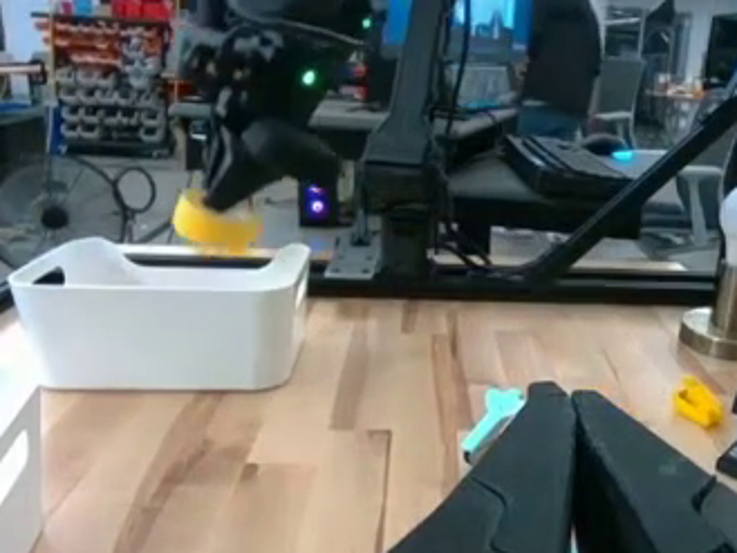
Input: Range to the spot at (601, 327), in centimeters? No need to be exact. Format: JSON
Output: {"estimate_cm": 48}
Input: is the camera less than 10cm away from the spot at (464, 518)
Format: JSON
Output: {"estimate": true}
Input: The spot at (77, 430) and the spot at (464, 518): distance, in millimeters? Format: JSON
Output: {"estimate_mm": 381}
